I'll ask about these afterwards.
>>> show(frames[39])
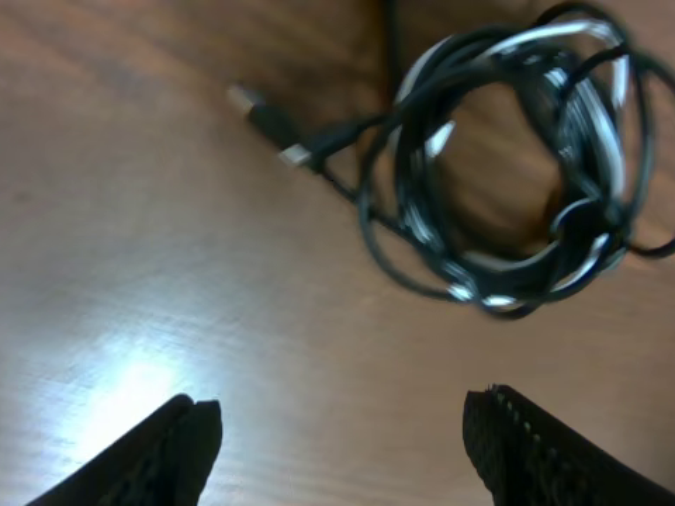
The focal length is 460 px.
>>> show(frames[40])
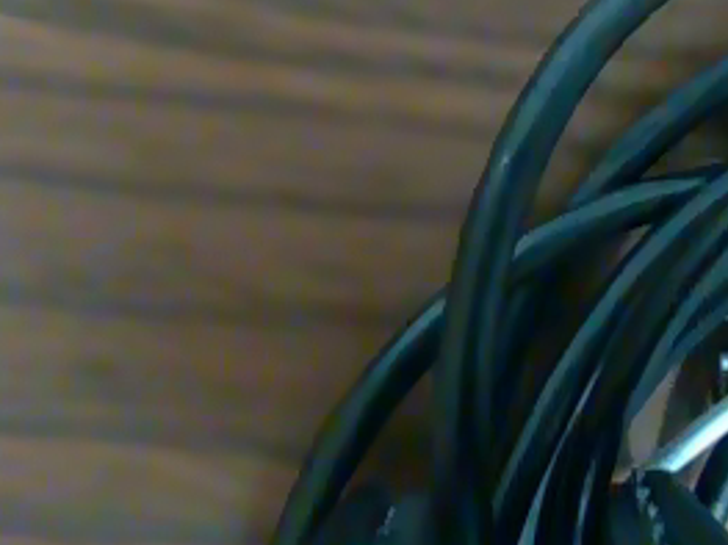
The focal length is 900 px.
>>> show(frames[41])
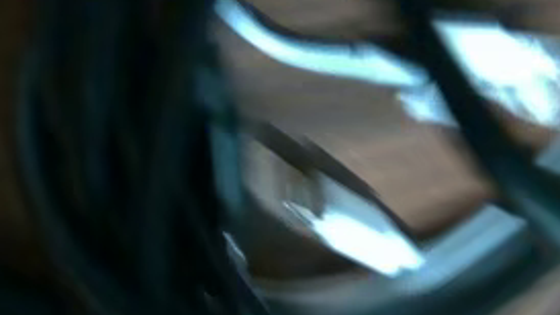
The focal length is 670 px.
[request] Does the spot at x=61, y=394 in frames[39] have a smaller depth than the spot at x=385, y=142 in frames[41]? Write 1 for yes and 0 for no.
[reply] 0
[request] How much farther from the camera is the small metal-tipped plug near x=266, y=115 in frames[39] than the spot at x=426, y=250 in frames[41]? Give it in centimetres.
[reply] 5.0cm
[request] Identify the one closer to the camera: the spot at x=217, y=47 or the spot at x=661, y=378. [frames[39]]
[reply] The spot at x=217, y=47
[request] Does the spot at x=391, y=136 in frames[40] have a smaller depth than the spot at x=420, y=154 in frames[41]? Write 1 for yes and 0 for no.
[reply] 1
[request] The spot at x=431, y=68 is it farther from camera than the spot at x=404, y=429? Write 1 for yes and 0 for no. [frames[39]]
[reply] 0
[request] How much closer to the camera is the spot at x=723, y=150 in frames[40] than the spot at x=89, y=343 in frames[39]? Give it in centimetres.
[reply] 8.9cm
